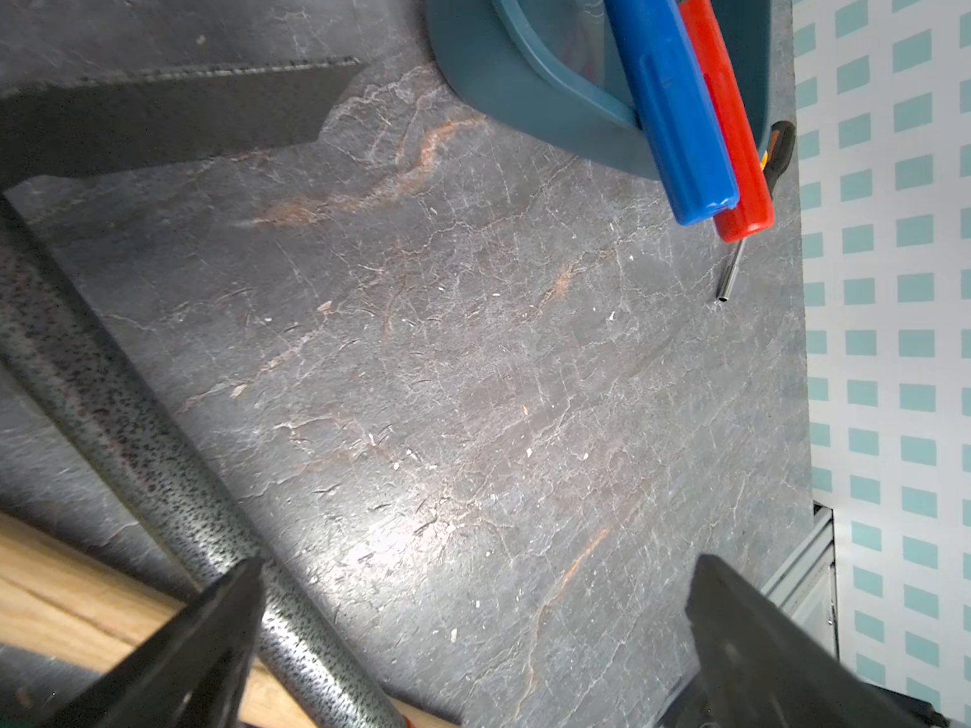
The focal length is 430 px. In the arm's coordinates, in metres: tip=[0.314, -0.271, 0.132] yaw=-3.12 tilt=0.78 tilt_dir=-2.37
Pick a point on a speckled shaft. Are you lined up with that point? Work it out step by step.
Speckled shaft: pixel (125, 425)
Where the gripper would land if it went straight down: (321, 477)
Error right in the image: about -0.066 m
Error up in the image: about 0.032 m
Image right, in the arm's axes = (cos(yaw), sin(yaw)) = (cos(-3.12), sin(-3.12)) = (-1.000, -0.022)
Image up, in the arm's axes = (-sin(yaw), cos(yaw)) = (0.022, -1.000)
Move = error right * image right + error up * image up = -0.066 * (-1.000, -0.022) + 0.032 * (0.022, -1.000) = (0.067, -0.031) m
Target = tip + move = (0.314, -0.271) + (0.067, -0.031) = (0.381, -0.302) m
Length of the move = sqrt(0.067^2 + (-0.031)^2) = 0.074 m
Lined up (within 0.02 m)? 0.074 >= 0.02, so no
